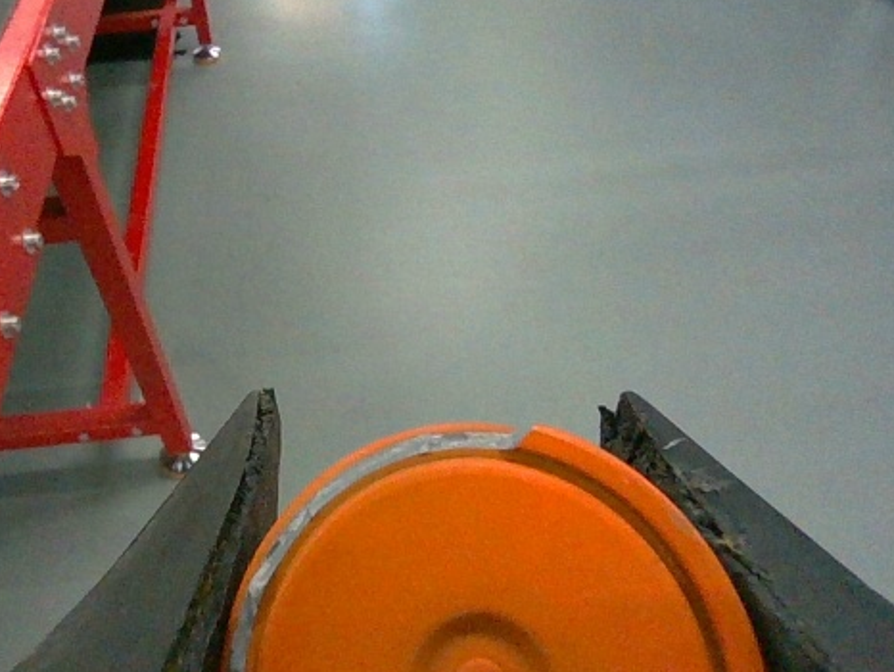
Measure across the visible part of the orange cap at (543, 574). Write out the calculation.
True span ~ 4.2 cm
Edges: (246, 574), (728, 574)
Apparent span = 728 - 246 = 482 px
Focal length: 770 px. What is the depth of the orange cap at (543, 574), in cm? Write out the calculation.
Depth = focal length * true span / apparent span = 770 * 4.2 / 482 = 6.7 cm
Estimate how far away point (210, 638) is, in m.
0.065
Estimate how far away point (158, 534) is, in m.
0.075
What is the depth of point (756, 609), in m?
0.064
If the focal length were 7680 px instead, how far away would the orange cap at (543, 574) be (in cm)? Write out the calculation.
Depth = focal length * true span / apparent span = 7680 * 4.2 / 482 = 66.9 cm
